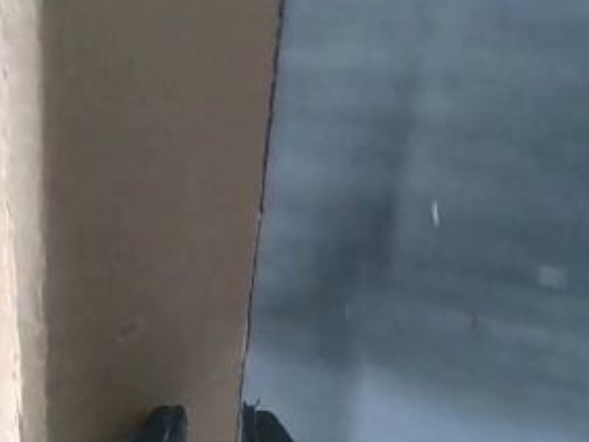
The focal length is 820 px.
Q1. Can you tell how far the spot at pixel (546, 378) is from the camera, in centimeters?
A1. 14.2 cm

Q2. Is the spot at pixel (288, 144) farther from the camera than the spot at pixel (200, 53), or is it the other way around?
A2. the spot at pixel (288, 144)

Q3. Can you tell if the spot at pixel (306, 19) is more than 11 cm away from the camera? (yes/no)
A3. yes

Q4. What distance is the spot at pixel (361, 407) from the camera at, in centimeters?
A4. 16.1 cm

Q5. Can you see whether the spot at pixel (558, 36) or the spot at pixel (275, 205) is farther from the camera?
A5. the spot at pixel (275, 205)

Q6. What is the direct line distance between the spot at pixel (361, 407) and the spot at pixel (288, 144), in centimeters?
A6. 5.3 cm

